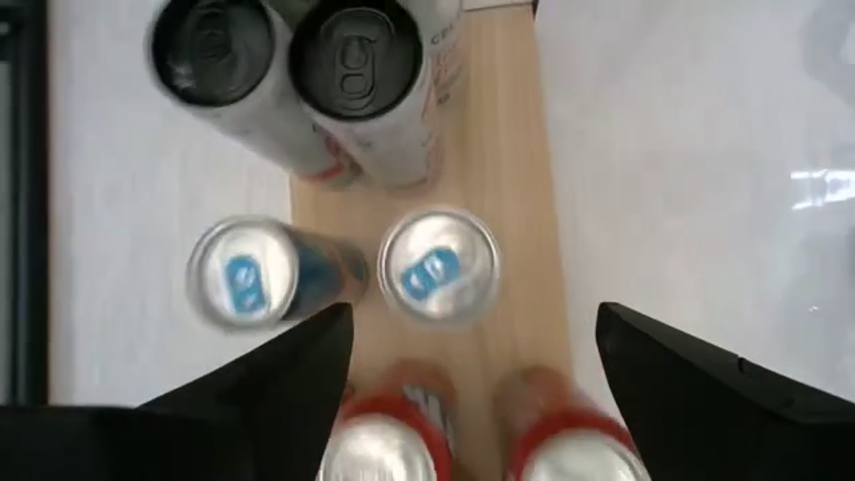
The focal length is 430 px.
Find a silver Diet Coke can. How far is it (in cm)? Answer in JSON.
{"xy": [361, 66], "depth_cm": 16.3}
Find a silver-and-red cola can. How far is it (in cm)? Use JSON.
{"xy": [218, 42], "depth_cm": 16.8}
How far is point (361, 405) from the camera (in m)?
0.20
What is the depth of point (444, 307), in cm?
17.6
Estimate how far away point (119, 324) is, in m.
0.37
